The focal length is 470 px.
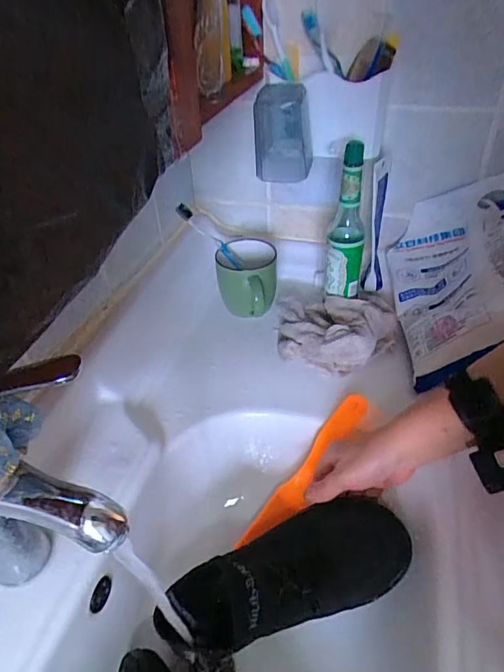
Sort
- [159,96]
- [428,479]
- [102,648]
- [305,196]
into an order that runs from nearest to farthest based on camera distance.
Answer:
[159,96], [102,648], [428,479], [305,196]

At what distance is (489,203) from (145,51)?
53.0cm

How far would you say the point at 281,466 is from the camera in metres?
0.568

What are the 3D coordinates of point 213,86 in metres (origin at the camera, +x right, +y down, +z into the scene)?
(-0.038, -0.241, 0.454)

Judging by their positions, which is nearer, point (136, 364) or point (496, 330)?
point (496, 330)

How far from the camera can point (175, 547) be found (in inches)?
20.85

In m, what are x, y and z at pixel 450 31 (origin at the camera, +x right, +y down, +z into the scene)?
(0.226, -0.347, 0.536)

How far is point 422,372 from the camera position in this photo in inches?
21.79

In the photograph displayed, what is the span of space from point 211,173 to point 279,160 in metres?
0.166

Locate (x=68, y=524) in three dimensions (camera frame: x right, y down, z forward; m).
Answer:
(-0.114, 0.117, 0.292)

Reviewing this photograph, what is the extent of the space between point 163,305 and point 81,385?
0.166 meters

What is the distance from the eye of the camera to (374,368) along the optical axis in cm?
58.8

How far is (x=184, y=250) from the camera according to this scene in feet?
2.271

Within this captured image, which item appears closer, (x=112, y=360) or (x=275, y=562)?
(x=275, y=562)

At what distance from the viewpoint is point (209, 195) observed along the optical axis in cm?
74.9

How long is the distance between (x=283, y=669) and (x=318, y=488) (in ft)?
0.546

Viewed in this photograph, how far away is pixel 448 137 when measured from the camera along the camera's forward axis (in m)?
0.630

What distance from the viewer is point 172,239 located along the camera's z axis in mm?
703

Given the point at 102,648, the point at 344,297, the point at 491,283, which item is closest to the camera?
the point at 102,648

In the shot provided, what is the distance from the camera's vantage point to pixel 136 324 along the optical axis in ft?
1.993

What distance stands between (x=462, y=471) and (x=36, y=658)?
410 millimetres

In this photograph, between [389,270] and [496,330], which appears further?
[389,270]

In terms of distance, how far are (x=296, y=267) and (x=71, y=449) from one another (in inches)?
17.15
